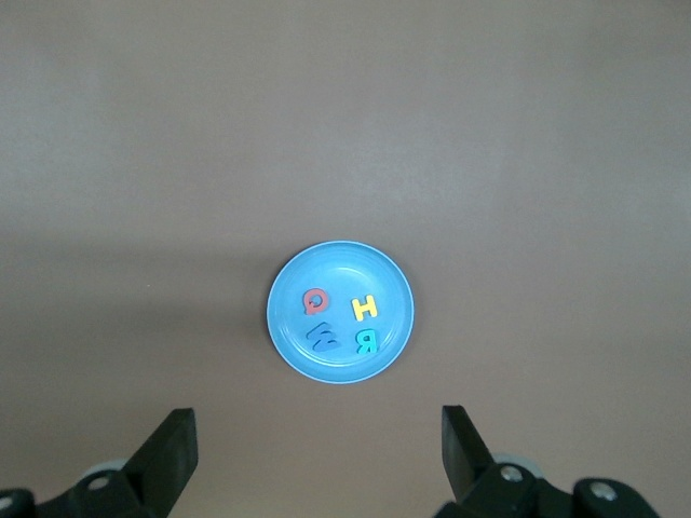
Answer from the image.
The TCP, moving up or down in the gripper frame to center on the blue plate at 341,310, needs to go 5.6 cm down.
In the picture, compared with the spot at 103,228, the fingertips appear lower.
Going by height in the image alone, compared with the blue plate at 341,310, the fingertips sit lower.
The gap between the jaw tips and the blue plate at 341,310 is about 41.2 cm.
